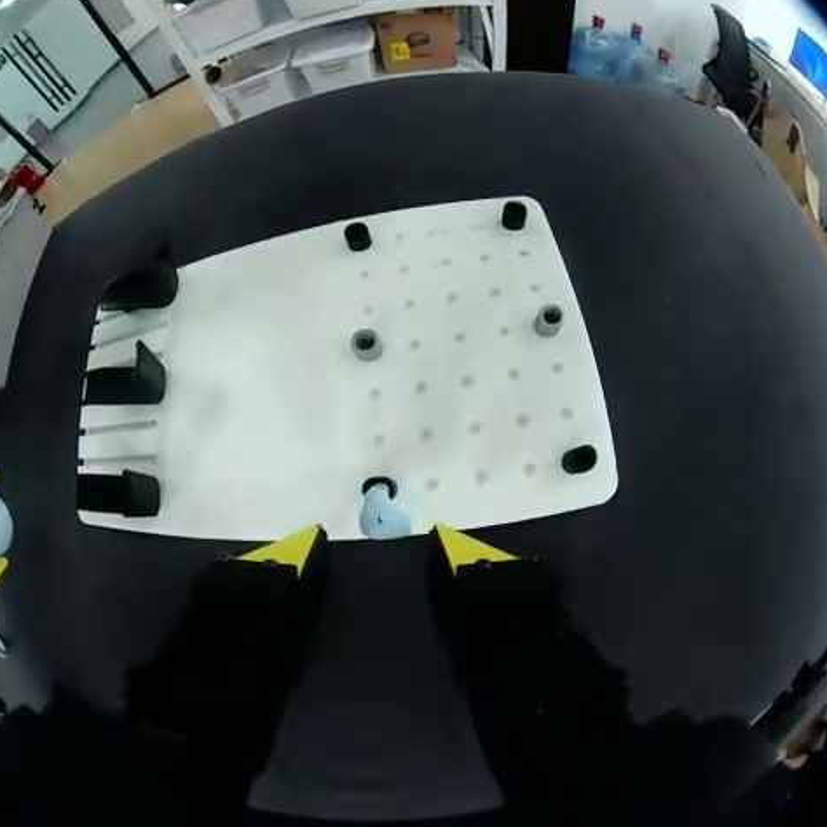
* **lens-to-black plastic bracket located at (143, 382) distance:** 148 mm
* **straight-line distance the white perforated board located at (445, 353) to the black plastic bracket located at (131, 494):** 151 mm
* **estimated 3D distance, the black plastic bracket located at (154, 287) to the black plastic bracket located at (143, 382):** 58 mm
